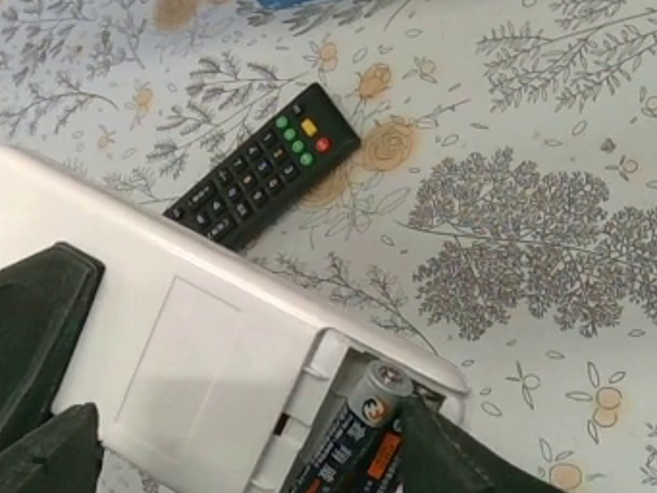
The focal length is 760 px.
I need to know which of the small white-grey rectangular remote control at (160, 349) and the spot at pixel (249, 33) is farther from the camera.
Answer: spot at pixel (249, 33)
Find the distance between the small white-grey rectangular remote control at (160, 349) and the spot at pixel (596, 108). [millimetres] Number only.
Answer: 256
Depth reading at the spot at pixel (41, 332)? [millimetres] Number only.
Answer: 164
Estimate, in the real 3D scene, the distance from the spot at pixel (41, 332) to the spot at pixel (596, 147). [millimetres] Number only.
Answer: 263
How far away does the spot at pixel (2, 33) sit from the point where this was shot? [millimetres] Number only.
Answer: 611
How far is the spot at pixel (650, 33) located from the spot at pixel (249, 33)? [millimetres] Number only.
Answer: 225
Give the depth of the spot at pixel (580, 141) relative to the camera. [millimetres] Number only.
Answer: 350
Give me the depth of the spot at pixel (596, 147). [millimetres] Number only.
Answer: 346
